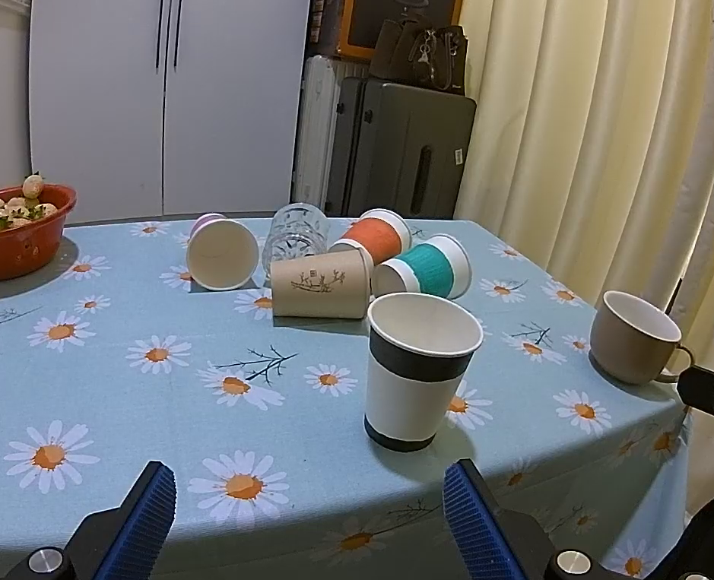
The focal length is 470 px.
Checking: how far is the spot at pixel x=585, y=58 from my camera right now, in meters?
1.040 meters
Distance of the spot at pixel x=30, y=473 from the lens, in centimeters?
22.8 centimeters
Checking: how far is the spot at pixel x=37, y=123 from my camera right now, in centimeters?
133.9 centimeters
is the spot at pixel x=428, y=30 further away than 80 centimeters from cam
yep
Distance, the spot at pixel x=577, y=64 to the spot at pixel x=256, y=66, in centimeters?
111.3 centimeters
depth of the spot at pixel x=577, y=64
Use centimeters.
106.7 centimeters
